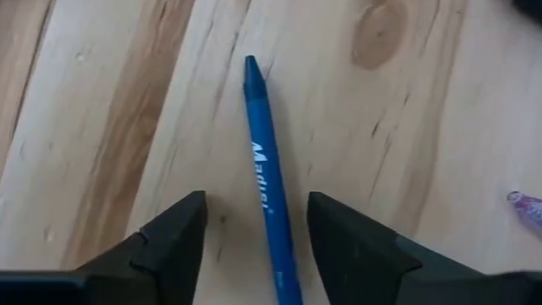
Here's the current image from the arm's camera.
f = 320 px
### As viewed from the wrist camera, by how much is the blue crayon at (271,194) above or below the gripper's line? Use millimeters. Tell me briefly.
Approximately 9 millimetres up.

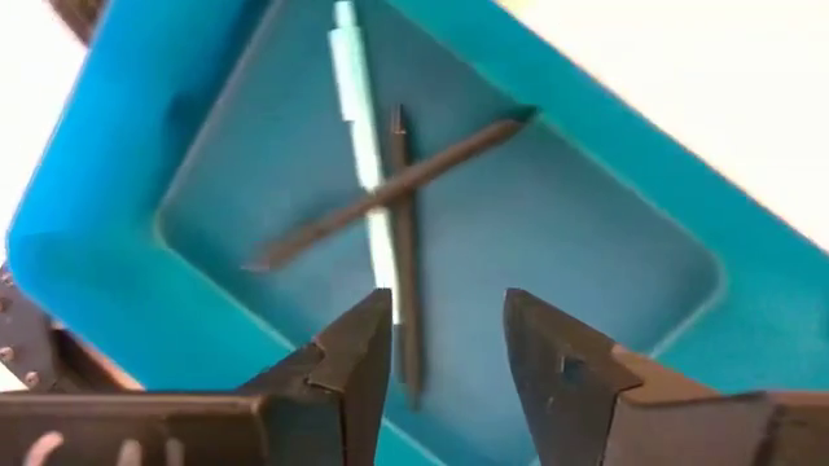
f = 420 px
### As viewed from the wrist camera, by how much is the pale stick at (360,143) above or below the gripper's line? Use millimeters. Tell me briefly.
Approximately 30 millimetres up.

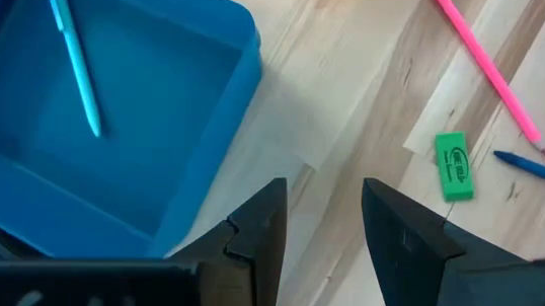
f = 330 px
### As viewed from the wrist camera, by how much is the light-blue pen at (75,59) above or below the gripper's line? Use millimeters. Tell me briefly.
Approximately 25 millimetres up.

